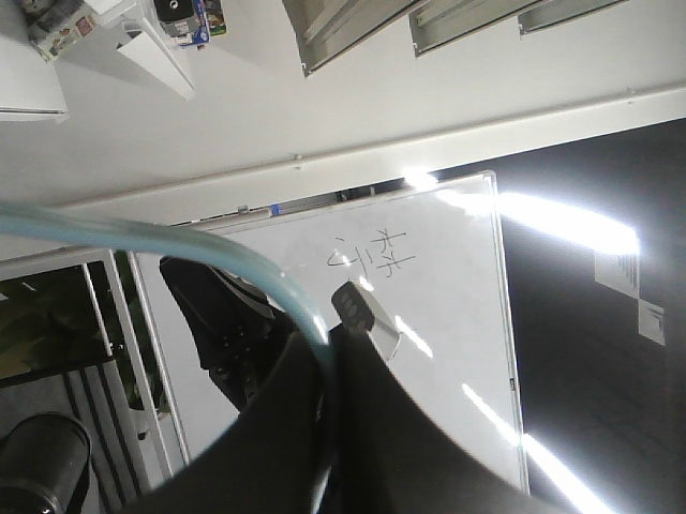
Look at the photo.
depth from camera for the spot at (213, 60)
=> around 4.7 feet
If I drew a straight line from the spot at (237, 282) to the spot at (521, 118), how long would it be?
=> around 5.2 feet
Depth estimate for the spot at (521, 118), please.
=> around 5.6 feet
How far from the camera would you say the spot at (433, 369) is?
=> around 4.5 feet
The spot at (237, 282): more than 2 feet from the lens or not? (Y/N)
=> N
